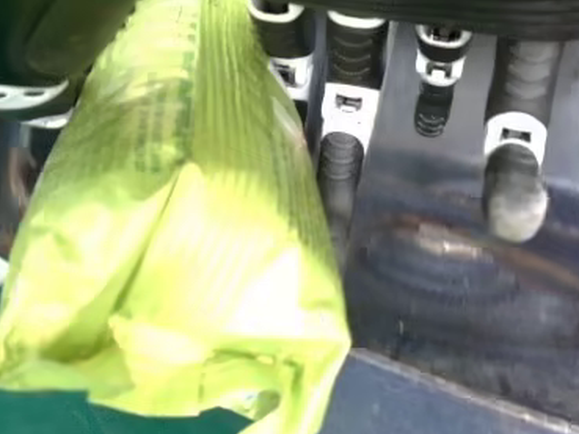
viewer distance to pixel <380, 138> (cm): 45.2
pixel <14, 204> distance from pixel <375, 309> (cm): 15.1
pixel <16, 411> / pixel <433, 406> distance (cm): 13.4
